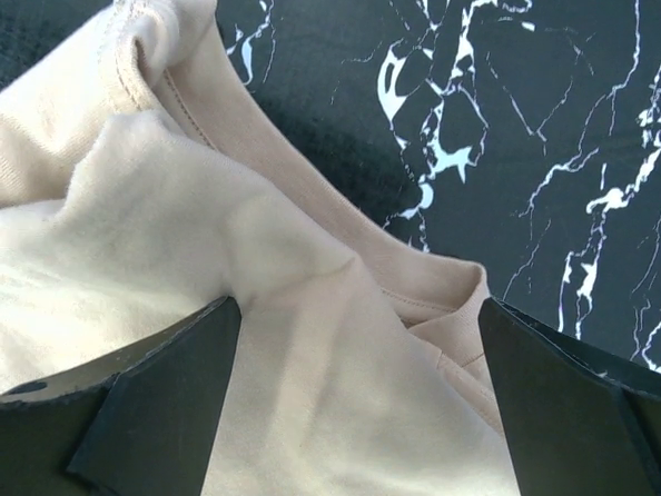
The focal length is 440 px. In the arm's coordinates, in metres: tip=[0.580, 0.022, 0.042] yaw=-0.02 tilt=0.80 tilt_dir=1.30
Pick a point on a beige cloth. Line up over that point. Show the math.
Beige cloth: at (137, 218)
Going straight down, the gripper lands at: (355, 308)
Error right in the image ≈ -0.063 m
Error up in the image ≈ 0.032 m
Image right, in the arm's axes = (cos(yaw), sin(yaw)) = (cos(-0.02), sin(-0.02)) = (1.000, -0.020)
Image up, in the arm's axes = (-sin(yaw), cos(yaw)) = (0.020, 1.000)
Move = error right · image right + error up · image up = -0.063 · (1.000, -0.020) + 0.032 · (0.020, 1.000) = (-0.062, 0.033) m
Target = tip + move = (0.580, 0.022) + (-0.062, 0.033) = (0.518, 0.055) m
Length of the move = √((-0.062)² + 0.033²) = 0.070 m
Lined up before moving (within 0.02 m)? 0.070 ≥ 0.02, so no
